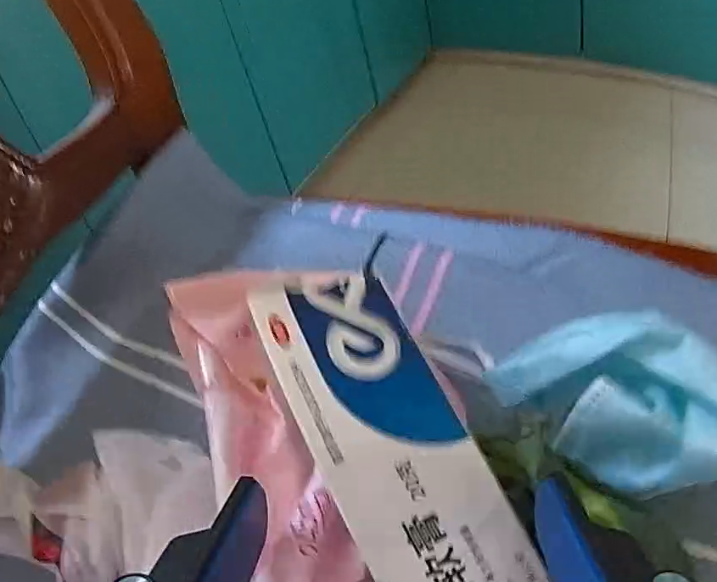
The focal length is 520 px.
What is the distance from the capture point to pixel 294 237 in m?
0.27

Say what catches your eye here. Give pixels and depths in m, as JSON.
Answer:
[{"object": "crumpled blue face mask", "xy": [641, 395], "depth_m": 0.106}, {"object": "white-and-blue ointment box", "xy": [403, 480], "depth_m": 0.115}]

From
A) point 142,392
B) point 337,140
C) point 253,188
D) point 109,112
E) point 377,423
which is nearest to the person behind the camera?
point 377,423

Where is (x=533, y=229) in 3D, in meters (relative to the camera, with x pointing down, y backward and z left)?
(-0.029, -0.224, -0.077)

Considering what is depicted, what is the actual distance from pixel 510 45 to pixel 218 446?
1406 millimetres

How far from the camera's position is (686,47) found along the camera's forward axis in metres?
1.01

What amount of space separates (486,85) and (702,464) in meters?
1.31

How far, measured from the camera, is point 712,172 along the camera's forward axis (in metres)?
0.87

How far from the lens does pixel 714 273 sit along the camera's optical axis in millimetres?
188

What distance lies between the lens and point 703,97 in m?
1.07

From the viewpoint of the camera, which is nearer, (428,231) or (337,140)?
(428,231)

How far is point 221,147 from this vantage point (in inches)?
31.53

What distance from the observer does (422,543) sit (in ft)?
0.35

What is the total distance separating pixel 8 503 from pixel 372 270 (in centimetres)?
17.7

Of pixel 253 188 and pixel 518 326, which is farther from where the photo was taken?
pixel 253 188

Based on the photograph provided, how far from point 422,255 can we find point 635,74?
127.3 centimetres

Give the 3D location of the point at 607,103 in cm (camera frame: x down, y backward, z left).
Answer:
(-46.7, -110.0, -58.1)

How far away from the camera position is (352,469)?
0.12m
